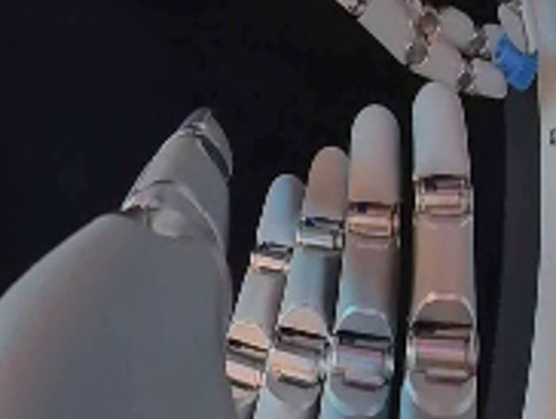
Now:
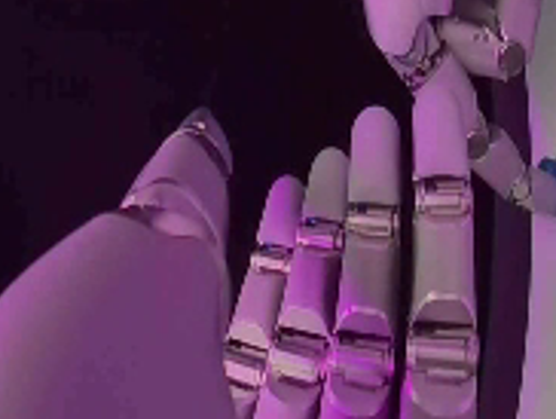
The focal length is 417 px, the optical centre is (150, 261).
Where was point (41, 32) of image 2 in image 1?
[54, 15]
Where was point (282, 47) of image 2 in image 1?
[293, 23]
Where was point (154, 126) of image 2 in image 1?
[168, 104]
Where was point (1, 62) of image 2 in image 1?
[15, 46]
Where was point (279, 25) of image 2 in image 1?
[290, 2]
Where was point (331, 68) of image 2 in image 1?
[342, 43]
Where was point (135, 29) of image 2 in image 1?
[148, 9]
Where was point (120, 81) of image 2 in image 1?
[134, 60]
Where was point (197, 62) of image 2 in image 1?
[209, 40]
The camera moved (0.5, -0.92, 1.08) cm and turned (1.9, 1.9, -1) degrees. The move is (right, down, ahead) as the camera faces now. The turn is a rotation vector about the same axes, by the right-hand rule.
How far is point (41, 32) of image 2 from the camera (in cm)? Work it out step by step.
In image 1: (54, 15)
Lens distortion: too large to triangulate
Depth by eye ≈ 75.2 cm
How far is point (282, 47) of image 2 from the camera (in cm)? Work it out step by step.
In image 1: (293, 23)
Lens distortion: too large to triangulate
Depth by eye ≈ 61.4 cm
